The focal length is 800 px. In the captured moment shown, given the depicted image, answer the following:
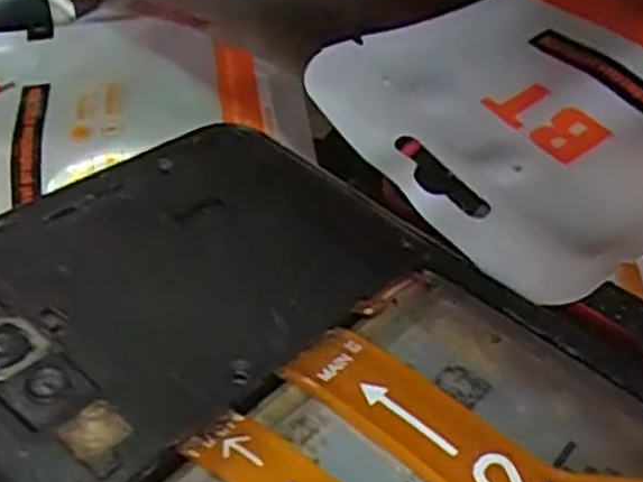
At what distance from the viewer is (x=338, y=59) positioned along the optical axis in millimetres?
157

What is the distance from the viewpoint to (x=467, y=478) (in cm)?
9.4

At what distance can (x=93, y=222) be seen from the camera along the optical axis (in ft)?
0.399

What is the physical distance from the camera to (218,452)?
0.093 metres

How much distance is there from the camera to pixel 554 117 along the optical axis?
0.504ft

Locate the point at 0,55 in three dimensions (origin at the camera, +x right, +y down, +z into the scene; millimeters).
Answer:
(-83, -48, 215)

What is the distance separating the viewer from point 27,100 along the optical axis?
0.604 feet

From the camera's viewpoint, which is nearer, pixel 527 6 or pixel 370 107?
pixel 370 107

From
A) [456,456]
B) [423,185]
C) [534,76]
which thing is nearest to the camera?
[456,456]

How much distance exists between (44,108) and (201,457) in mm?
121

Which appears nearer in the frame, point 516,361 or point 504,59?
point 516,361

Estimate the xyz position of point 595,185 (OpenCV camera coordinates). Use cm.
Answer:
(4.9, -1.0, 14.0)

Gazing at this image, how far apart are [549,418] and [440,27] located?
0.096m

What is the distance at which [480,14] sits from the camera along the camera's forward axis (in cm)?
17.3

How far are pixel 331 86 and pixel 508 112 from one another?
0.036 m

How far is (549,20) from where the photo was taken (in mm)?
173

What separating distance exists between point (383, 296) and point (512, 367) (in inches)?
0.81

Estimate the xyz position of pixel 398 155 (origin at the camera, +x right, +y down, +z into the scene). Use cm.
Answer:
(1.4, -1.5, 14.4)

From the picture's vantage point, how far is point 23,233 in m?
0.116

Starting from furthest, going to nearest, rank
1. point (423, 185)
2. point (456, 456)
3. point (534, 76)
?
1. point (534, 76)
2. point (423, 185)
3. point (456, 456)

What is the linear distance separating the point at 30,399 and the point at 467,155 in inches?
3.39

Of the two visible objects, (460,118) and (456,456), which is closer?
(456,456)

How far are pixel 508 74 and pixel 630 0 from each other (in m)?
0.033
